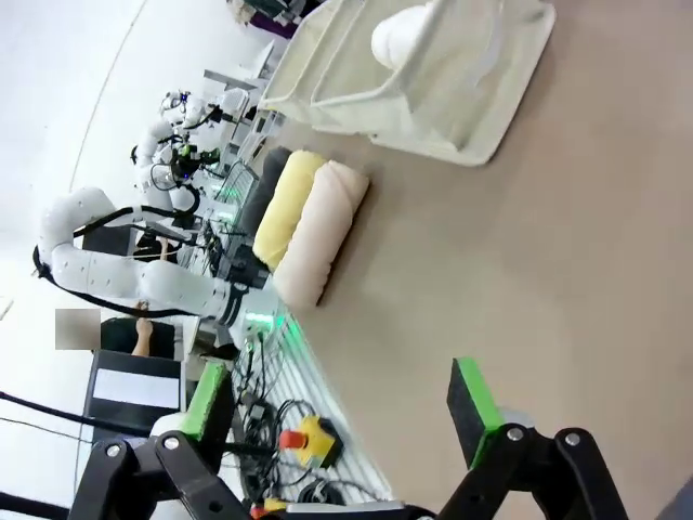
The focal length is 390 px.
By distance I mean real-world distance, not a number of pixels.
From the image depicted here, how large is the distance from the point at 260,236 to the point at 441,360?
1.490ft

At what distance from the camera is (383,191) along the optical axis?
520 mm

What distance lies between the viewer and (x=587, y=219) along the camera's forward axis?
25.5cm

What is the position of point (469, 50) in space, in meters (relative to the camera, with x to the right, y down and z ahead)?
(0.110, -0.196, 0.305)

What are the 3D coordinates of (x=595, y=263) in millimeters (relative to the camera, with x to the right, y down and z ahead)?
(177, -3, 242)

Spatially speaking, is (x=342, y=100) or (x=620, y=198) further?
(x=342, y=100)

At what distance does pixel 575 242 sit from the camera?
0.260m

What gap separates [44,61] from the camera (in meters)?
3.051

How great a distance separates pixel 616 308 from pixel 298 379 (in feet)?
2.528

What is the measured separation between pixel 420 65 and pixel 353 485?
622 millimetres

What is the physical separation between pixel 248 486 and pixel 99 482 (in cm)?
104.1

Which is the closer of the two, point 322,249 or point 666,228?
point 666,228

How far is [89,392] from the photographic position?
3.474ft

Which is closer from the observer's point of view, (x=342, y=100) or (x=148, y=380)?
(x=342, y=100)

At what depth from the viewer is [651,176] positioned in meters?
0.212

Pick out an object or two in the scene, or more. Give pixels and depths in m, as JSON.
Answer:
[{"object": "pink towel", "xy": [318, 233], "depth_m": 0.530}]

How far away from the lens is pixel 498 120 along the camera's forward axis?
0.351m

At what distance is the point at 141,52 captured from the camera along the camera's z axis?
3509 millimetres
